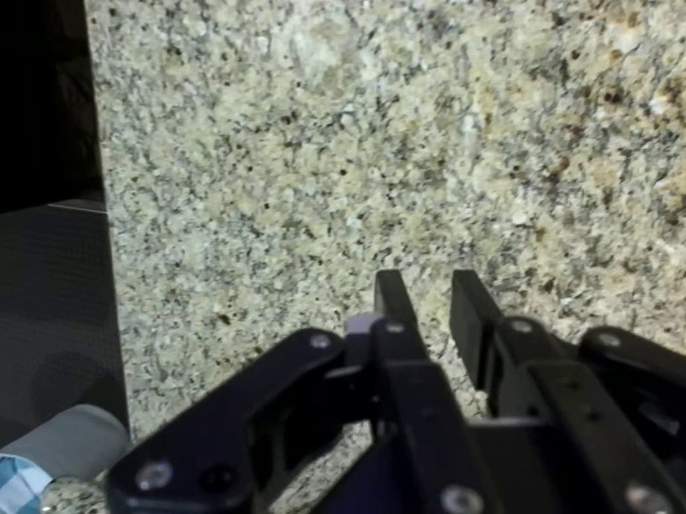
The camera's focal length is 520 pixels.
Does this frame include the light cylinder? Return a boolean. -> true
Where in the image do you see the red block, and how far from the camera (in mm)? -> not in frame
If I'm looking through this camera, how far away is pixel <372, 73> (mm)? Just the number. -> 377
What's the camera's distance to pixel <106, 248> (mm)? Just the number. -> 1649
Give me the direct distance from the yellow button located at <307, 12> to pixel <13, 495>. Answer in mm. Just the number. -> no yellow button visible
